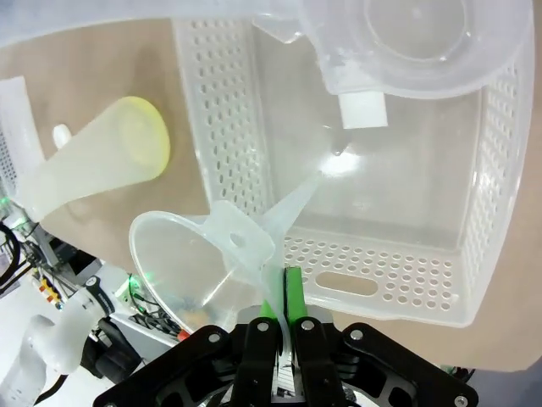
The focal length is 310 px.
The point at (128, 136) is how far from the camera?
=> 28.5 cm
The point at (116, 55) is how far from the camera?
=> 30.6 cm
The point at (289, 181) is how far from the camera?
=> 29.1 cm
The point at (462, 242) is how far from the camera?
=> 23.6 cm
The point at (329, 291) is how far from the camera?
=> 24.1 cm
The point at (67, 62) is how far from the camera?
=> 35.0 cm
